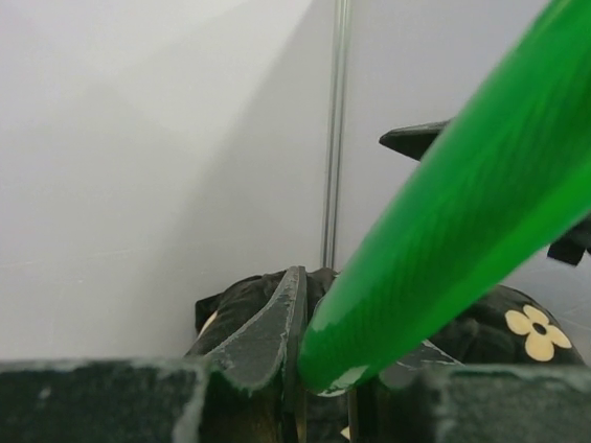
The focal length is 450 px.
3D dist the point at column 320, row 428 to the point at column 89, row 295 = 0.416m
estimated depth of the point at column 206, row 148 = 0.868m
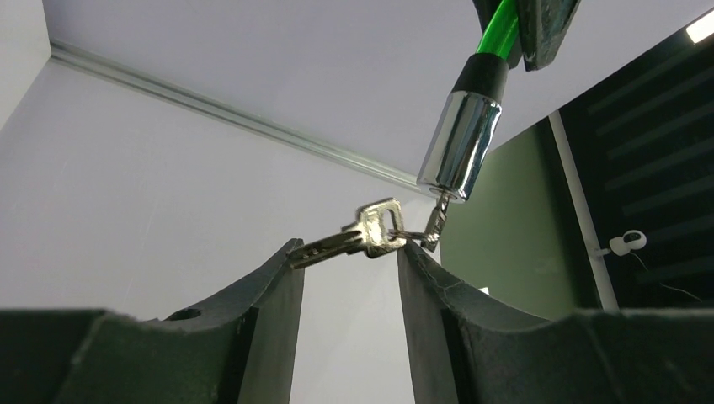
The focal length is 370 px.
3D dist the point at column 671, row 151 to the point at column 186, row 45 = 1.980m
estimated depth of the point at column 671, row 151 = 1.622m
